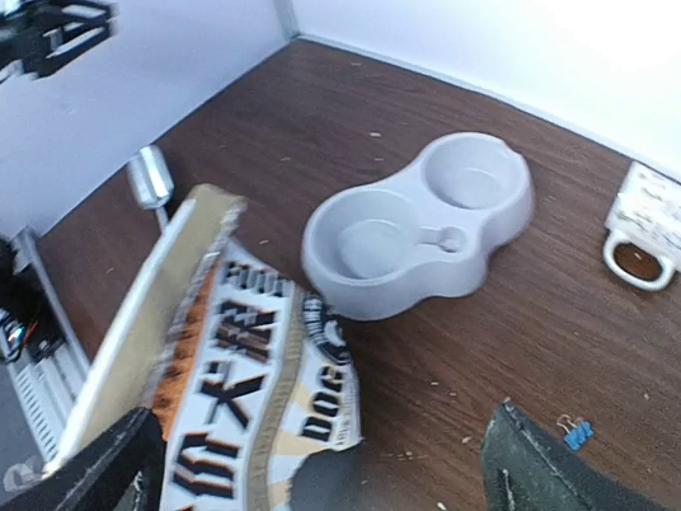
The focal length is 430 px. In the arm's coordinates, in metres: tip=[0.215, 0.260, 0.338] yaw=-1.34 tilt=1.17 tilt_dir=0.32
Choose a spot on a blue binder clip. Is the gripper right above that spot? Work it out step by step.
Blue binder clip: pixel (579, 431)
Going straight down, the gripper lands at: (397, 499)
Gap right in the image ≈ 0.182 m
Gap up in the image ≈ 0.032 m
Image right, in the arm's axes = (cos(yaw), sin(yaw)) = (cos(-1.34), sin(-1.34)) = (0.229, -0.973)
Image up, in the arm's axes = (-sin(yaw), cos(yaw)) = (0.973, 0.229)
Move = gap right × image right + gap up × image up = 0.182 × (0.229, -0.973) + 0.032 × (0.973, 0.229) = (0.073, -0.170) m
Target = tip + move = (0.215, 0.260) + (0.073, -0.170) = (0.288, 0.090) m
Length of the move = √(0.073² + (-0.170)²) = 0.185 m
Lined up (within 0.02 m)? 0.185 ≥ 0.02, so no
